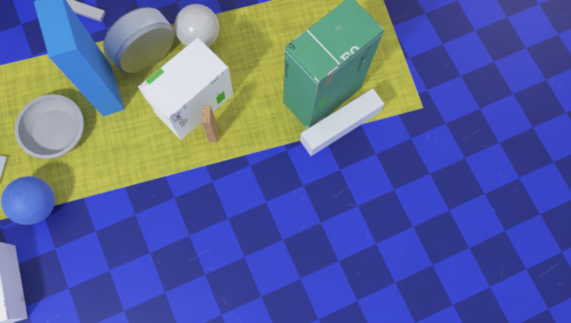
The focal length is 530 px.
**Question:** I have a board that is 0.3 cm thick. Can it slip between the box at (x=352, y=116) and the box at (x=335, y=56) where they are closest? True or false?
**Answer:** true

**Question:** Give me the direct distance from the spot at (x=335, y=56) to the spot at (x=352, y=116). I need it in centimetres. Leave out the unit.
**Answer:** 13.0

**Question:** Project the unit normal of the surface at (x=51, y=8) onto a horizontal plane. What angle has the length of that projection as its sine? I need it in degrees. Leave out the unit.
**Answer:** 0

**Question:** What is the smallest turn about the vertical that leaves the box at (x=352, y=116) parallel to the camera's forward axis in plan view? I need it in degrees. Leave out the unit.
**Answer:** 53

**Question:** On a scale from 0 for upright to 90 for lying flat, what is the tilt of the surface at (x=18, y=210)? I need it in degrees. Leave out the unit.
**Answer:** 54

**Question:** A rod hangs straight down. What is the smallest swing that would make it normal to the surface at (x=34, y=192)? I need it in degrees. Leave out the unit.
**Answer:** 38

